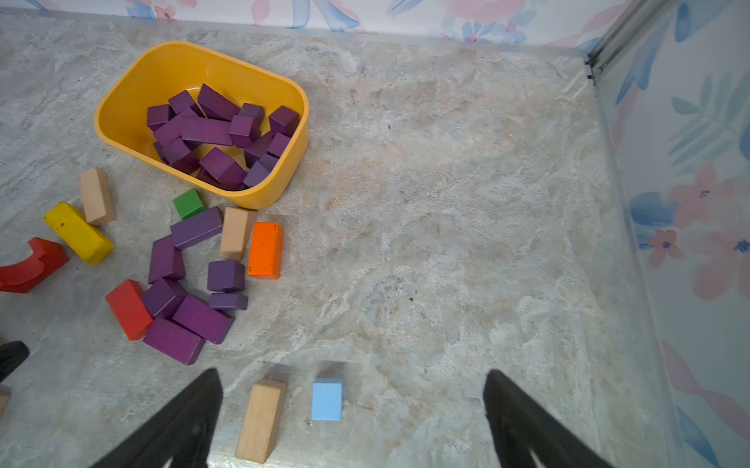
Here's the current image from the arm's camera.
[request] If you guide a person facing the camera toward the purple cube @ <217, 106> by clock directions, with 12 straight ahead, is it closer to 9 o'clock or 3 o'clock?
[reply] 3 o'clock
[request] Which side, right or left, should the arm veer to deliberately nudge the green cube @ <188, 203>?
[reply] left
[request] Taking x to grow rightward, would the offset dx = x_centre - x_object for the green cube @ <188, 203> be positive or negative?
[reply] positive
